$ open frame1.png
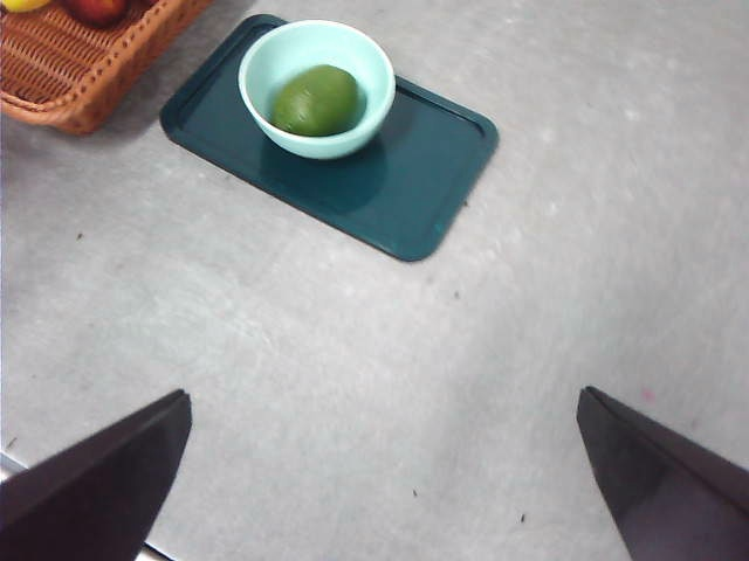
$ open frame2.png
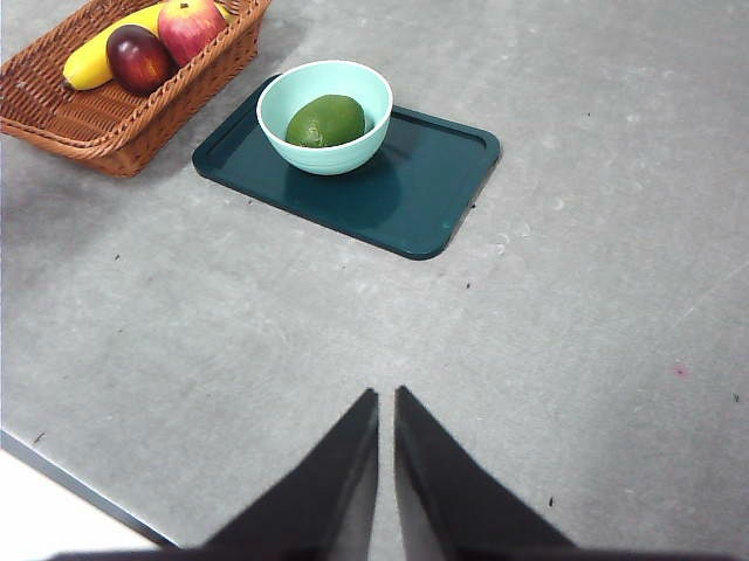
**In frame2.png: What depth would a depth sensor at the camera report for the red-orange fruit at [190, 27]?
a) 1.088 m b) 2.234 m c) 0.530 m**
c

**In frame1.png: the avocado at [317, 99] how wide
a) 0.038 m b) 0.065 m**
b

